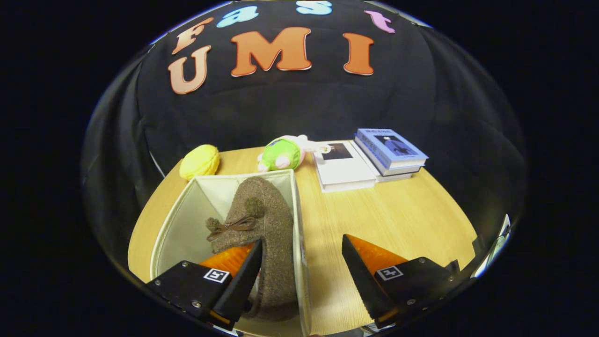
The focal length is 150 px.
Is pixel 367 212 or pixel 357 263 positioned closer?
pixel 357 263

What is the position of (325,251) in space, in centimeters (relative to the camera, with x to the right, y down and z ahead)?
(4.5, 17.7, 27.2)

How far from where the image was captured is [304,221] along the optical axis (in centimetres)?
33.8

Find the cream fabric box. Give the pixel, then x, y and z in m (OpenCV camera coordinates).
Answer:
(180, 224), at (-0.201, 0.094, 0.176)

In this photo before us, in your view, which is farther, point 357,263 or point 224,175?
point 224,175

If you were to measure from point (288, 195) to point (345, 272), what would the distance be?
0.664 feet

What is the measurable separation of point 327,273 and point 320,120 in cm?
69.4

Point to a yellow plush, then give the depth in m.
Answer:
(200,161), 0.460 m

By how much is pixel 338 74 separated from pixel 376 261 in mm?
763

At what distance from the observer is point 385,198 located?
388 mm

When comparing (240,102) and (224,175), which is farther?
(240,102)

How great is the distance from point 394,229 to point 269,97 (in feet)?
2.37

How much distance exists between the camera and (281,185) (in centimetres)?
23.8

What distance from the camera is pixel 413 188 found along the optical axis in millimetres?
407

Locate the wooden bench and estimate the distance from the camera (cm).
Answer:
[398, 220], 31.8 cm

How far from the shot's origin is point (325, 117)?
688mm

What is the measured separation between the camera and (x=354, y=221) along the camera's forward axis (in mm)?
332

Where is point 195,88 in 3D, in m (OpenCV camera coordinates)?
(-0.523, -0.478, 0.484)

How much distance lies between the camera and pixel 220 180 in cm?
24.0

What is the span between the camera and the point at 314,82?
56.9cm

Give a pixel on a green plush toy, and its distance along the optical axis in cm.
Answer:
[282, 153], 41.5 cm

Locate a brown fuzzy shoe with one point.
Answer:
(264,234)
